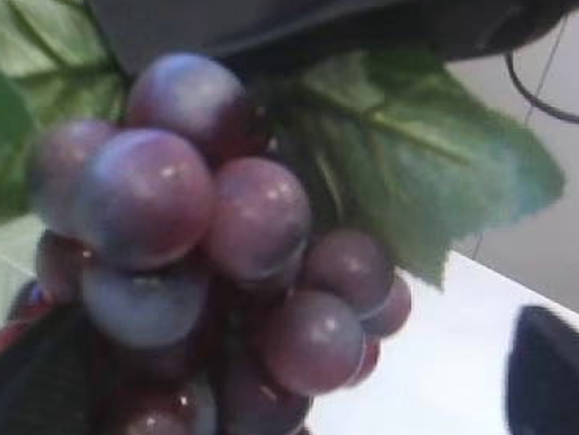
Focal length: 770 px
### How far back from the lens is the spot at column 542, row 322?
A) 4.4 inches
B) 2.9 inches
A)

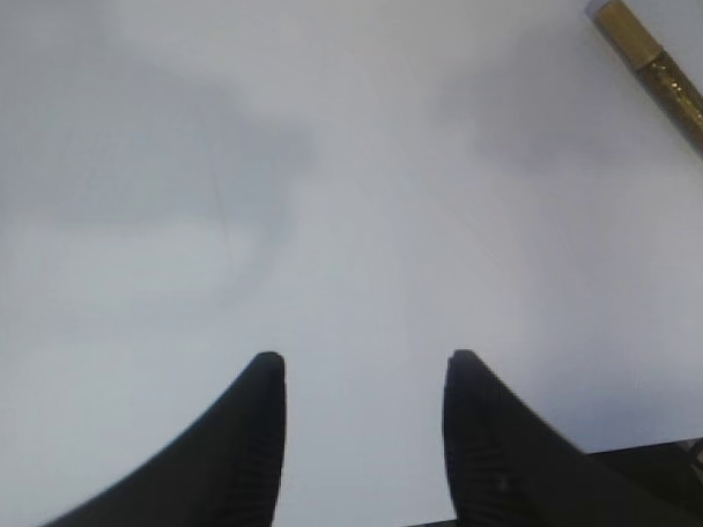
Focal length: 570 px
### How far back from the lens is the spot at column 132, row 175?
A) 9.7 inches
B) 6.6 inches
A)

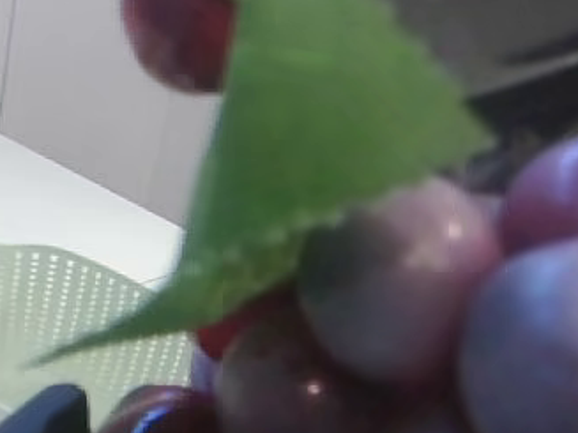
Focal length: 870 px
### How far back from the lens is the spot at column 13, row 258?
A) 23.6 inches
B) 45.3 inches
A)

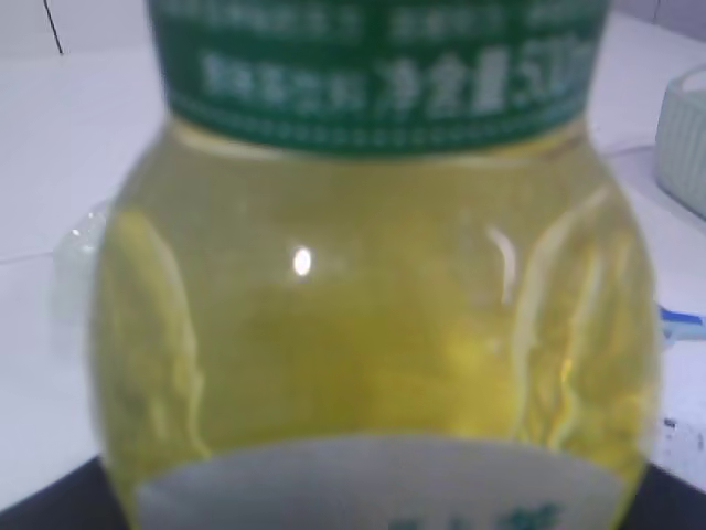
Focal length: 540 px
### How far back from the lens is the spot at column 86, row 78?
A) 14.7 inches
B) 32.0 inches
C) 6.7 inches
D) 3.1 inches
B)

